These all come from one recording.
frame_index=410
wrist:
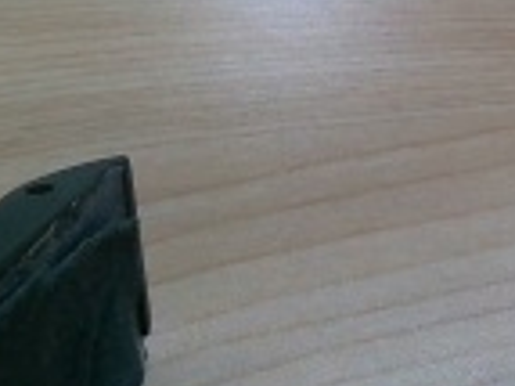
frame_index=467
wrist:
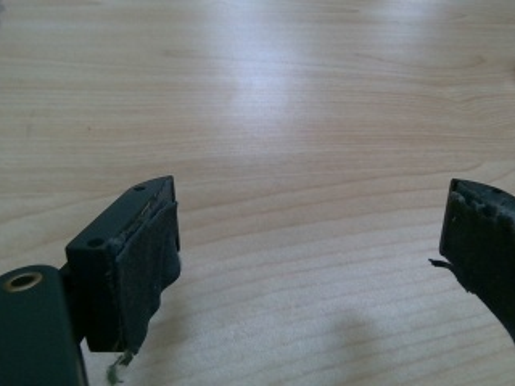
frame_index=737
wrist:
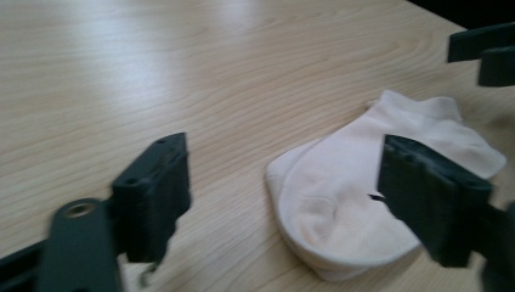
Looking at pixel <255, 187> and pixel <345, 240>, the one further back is pixel <255, 187>.
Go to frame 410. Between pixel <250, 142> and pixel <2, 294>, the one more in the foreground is pixel <2, 294>.
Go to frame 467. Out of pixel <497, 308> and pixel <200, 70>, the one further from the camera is pixel <200, 70>.
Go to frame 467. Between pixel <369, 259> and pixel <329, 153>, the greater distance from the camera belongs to pixel <329, 153>.
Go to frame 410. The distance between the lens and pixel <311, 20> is 16 centimeters.
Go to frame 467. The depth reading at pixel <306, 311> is 12 centimeters.
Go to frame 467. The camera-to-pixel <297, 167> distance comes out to 15 centimeters.
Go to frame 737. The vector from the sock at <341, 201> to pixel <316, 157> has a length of 3 centimeters.
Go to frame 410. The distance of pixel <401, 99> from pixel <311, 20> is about 3 centimeters.
